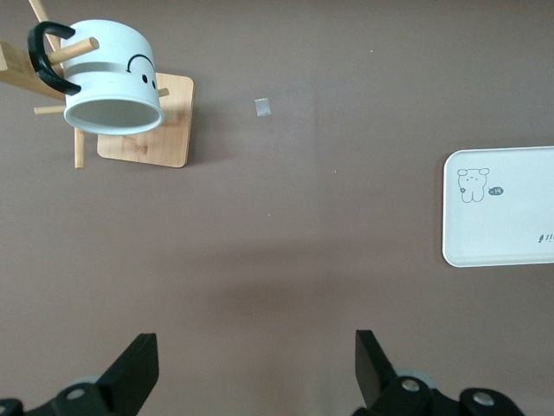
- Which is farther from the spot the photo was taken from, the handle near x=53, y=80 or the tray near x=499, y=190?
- The farther one is the tray.
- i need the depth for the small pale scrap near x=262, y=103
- 59.9 centimeters from the camera.
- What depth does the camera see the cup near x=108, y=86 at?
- 30.7 centimeters, roughly.
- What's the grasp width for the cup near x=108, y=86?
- 9.5 centimeters wide.
